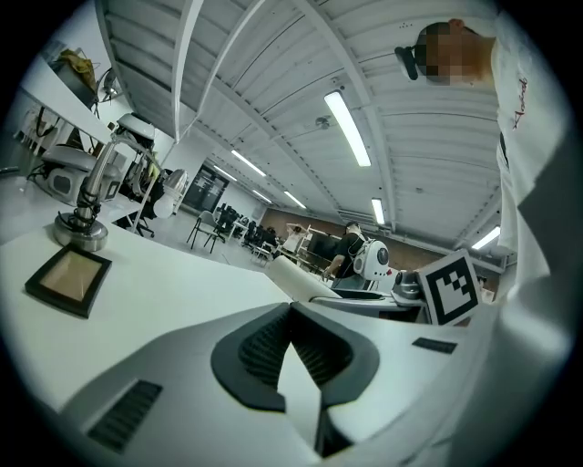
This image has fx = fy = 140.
farther from camera (the roll located at <305, 280> vs point <222, 133>) - Point <222, 133>.
lens-to-point <301, 191> distance - 4.81 m.
3D distance between the roll located at <305, 280> and point <301, 191> - 4.90 m.
point <222, 133> to point <244, 279> straight line - 4.34 m.
lens-to-point <326, 222> distance - 4.63 m.
point <326, 222> ↔ point <380, 204> distance - 2.13 m.
point <358, 303> camera range - 0.13 m.
point <230, 147> range from camera - 3.60 m.
